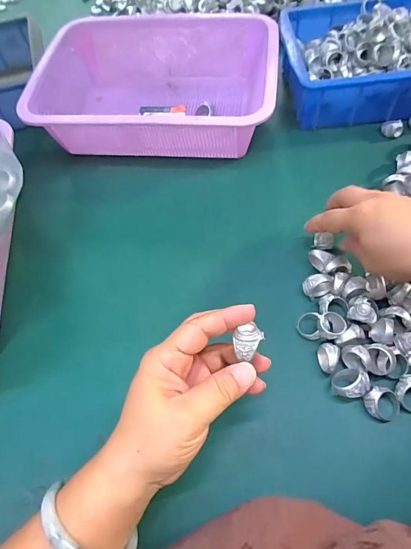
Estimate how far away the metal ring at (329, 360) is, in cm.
32.2
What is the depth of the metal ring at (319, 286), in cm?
35.7
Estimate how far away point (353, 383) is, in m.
0.30
